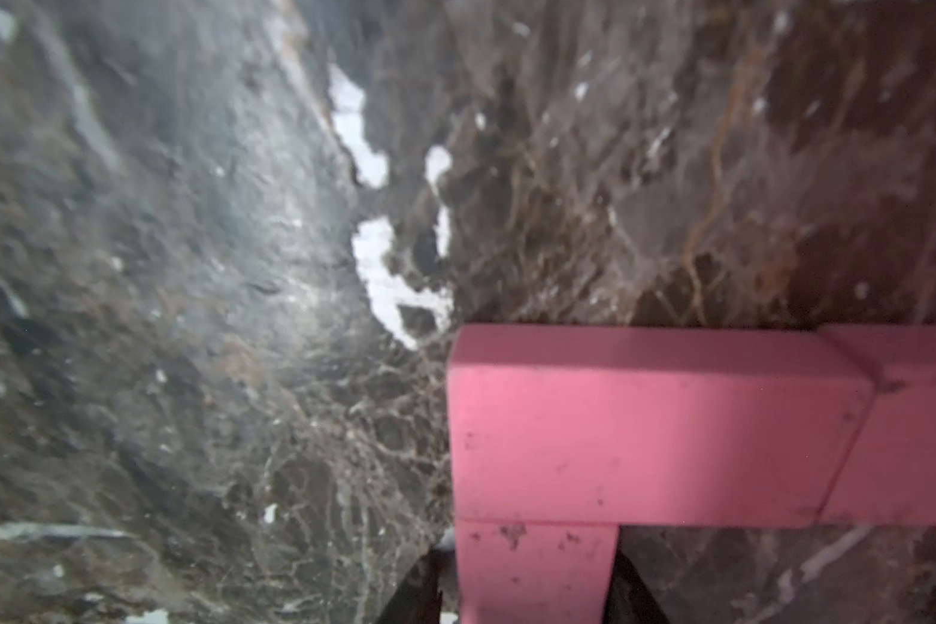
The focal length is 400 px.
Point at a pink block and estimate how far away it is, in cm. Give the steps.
Position in the image: (538, 594)
Edge pixels: (461, 606), (602, 606)
Size in pixels = 602 - 461 = 141 px
Actual size: about 2.8 cm
Distance = focal length * actual size / size in pixels = 400 * 2.8 / 141 = 7.9 cm
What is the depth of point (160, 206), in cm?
6.3
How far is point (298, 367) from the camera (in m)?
0.07
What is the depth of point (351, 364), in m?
0.07
